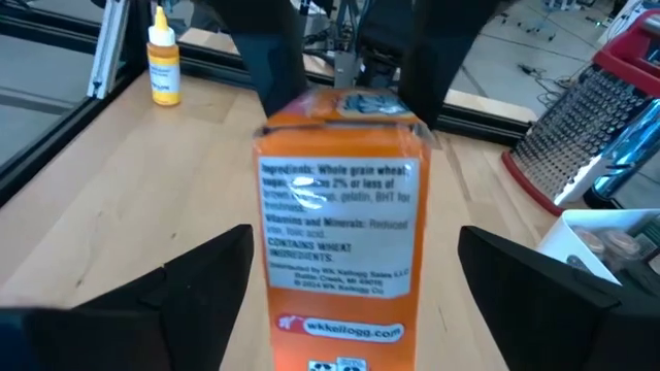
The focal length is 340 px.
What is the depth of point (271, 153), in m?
0.077
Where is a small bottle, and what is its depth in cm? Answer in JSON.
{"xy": [161, 46], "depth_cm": 39.4}
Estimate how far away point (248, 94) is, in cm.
51.6
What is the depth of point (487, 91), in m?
2.917
